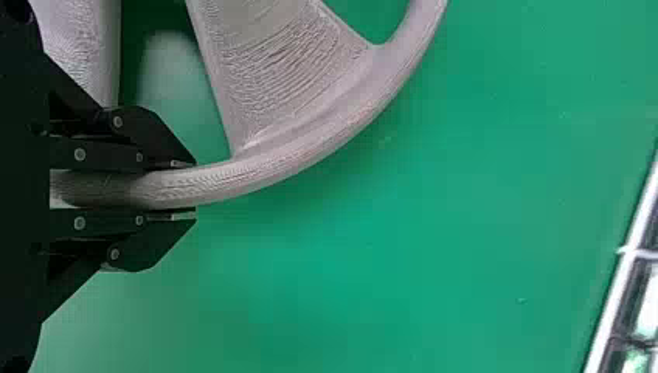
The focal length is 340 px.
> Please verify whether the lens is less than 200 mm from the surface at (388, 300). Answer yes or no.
no
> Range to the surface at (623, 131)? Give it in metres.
roughly 0.323 m
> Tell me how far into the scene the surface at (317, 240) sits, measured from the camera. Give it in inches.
roughly 8.7 in
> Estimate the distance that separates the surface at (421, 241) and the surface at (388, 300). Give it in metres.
roughly 0.049 m
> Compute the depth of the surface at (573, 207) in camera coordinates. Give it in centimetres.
roughly 30.3 cm
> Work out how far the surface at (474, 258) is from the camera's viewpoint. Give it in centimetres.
roughly 26.4 cm
